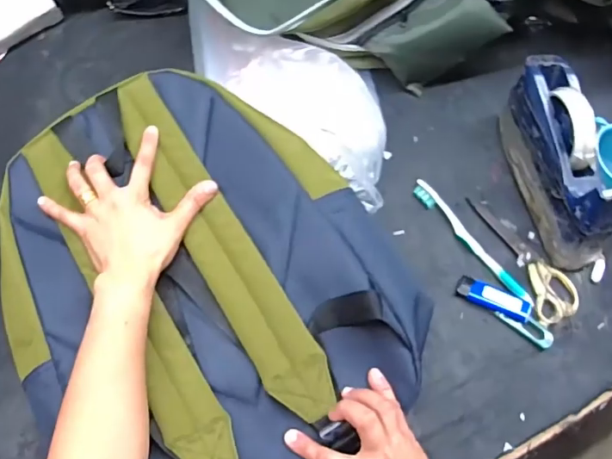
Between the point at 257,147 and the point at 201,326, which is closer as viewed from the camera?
the point at 201,326

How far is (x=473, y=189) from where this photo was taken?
58.1 centimetres

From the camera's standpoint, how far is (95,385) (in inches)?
13.88

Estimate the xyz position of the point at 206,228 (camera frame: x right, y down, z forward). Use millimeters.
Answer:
(-93, -1, 491)

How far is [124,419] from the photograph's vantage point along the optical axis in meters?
0.347

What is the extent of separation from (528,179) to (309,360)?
32.1cm

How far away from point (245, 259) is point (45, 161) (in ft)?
0.757

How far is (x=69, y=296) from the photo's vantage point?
1.482ft

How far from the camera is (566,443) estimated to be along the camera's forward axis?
121.8 cm

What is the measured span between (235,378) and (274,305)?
7.4 centimetres

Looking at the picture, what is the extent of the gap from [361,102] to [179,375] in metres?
0.343

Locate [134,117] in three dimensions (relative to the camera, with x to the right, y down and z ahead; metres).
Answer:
(-0.171, -0.117, 0.513)

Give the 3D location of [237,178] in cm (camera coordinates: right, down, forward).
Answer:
(-6.5, -4.9, 50.5)

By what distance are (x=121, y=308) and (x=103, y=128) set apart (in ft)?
0.689

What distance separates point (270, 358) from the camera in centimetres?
45.0

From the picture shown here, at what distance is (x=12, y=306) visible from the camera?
44.8 centimetres

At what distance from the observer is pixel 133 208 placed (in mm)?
469

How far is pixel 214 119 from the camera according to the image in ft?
1.716

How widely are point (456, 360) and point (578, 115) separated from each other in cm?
27.4
